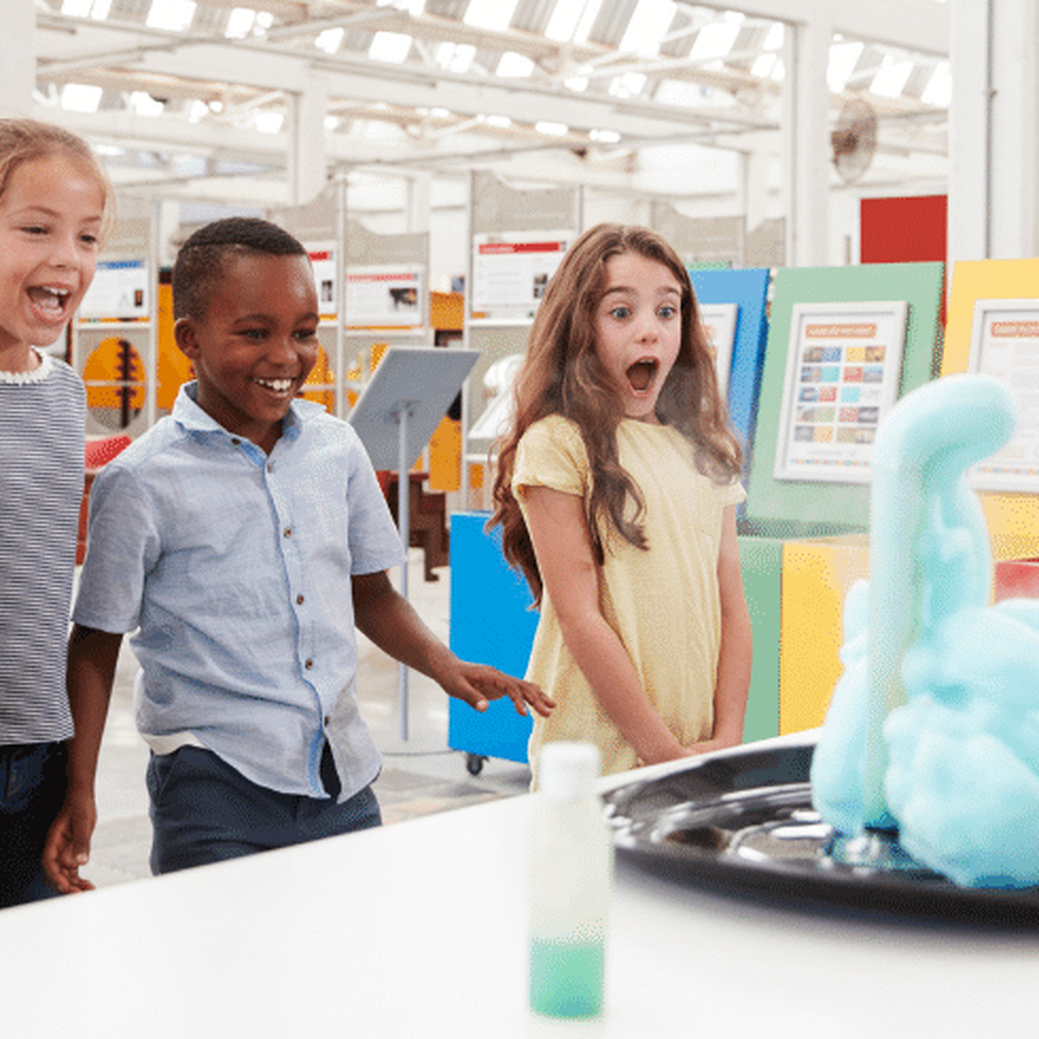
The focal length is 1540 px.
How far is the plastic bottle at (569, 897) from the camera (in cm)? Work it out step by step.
Edges: (573, 741), (568, 1019)
Actual size ≈ 15.2 cm
Size in pixels = sqrt((573 - 568)^2 + (1019 - 741)^2) = 278 px
Distance = focal length * actual size / size in pixels = 1540 * 15.2 / 278 = 84.2 cm
